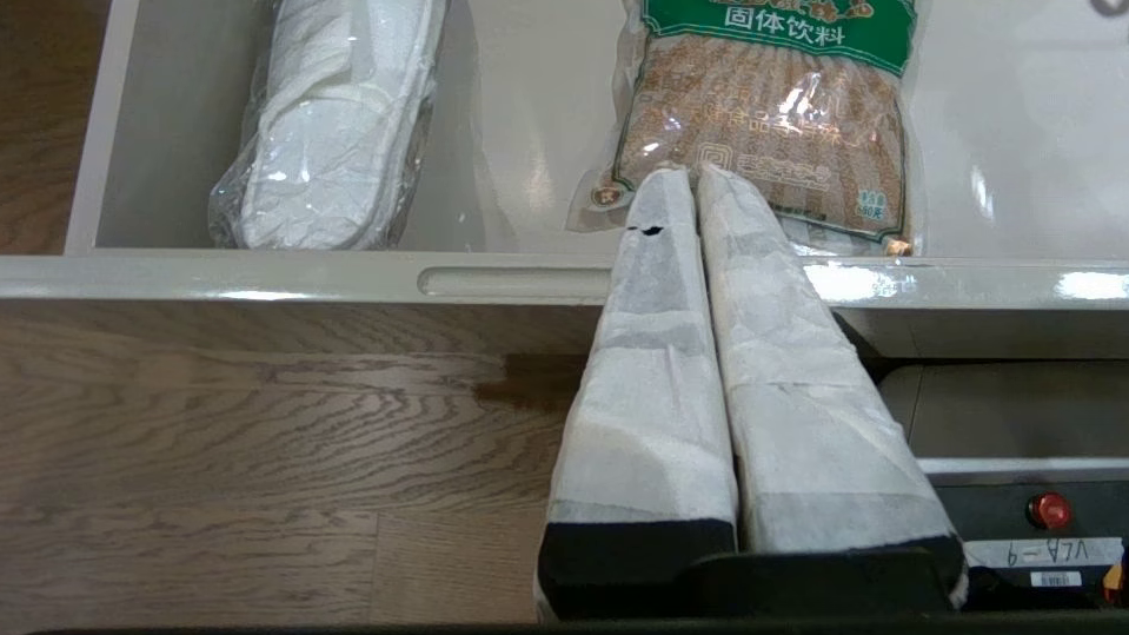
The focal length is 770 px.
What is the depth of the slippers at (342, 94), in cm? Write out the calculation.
Real size ≈ 10.0 cm
Opposite edges: (267, 81), (419, 109)
Size in pixels = √((419 − 267)² + (109 − 81)²) = 155 px
Distance from the camera = focal length × real size / size in pixels = 770 × 10.0 / 155 = 49.7 cm
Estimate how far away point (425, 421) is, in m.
0.882
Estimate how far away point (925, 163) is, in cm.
55.6
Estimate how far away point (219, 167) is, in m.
0.499
